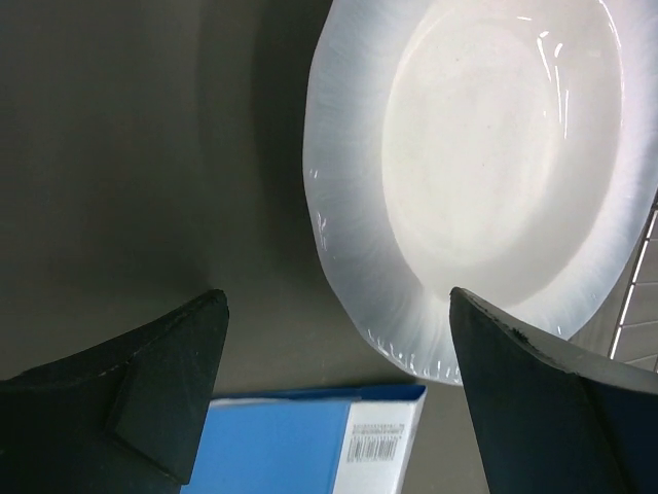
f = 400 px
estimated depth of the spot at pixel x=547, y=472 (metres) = 0.079
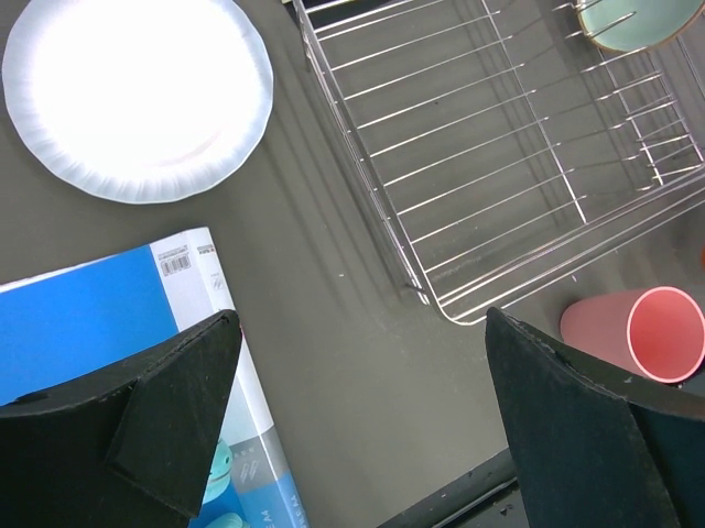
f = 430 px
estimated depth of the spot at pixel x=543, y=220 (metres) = 0.454
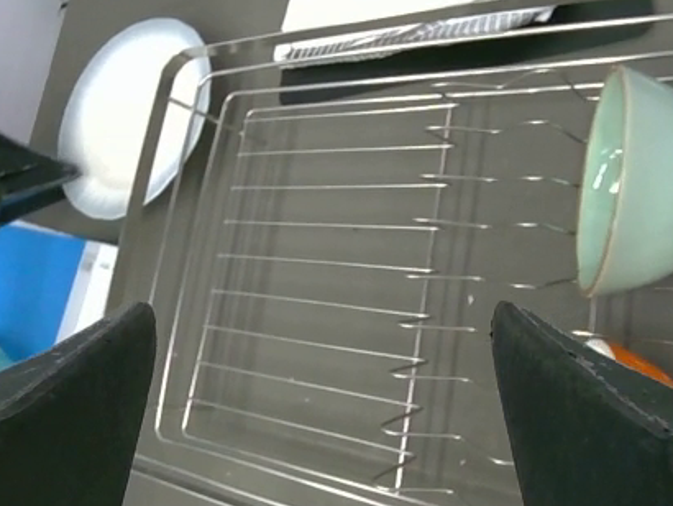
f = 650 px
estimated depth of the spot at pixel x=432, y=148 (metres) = 0.485
